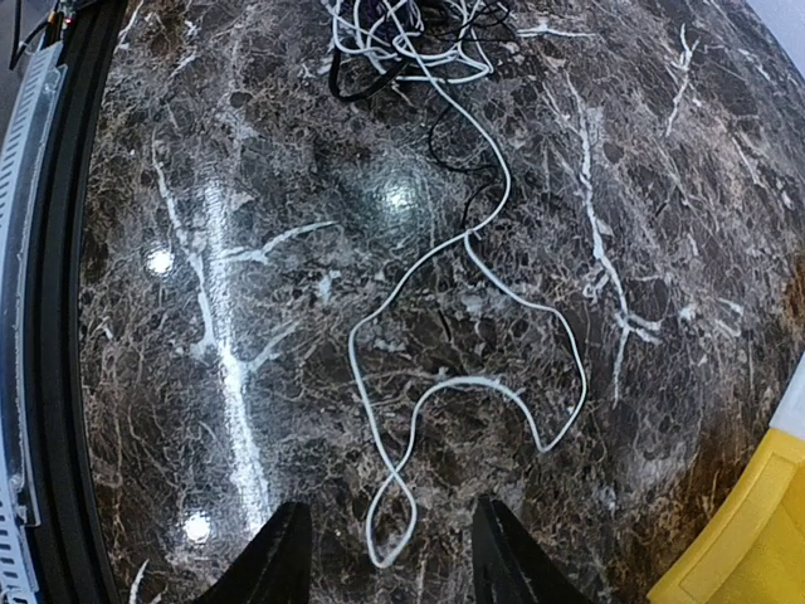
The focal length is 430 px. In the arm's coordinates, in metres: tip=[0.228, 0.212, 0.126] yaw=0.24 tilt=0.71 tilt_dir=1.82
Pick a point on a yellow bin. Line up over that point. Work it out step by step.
Yellow bin: at (717, 565)
Where the gripper would land: (394, 467)
Offset right in the image: about 0.164 m
Offset up in the image: about -0.064 m
Image right, in the arm's axes = (cos(yaw), sin(yaw)) = (cos(0.24), sin(0.24)) = (0.971, 0.238)
Image up, in the arm's axes = (-sin(yaw), cos(yaw)) = (-0.238, 0.971)
Move = offset right * image right + offset up * image up = 0.164 * (0.971, 0.238) + (-0.064) * (-0.238, 0.971) = (0.174, -0.023) m
Target = tip + move = (0.228, 0.212) + (0.174, -0.023) = (0.402, 0.189) m
Distance to move = sqrt(0.174^2 + (-0.023)^2) = 0.176 m
Lined up before the move (within 0.02 m)? 0.176 >= 0.02, so no
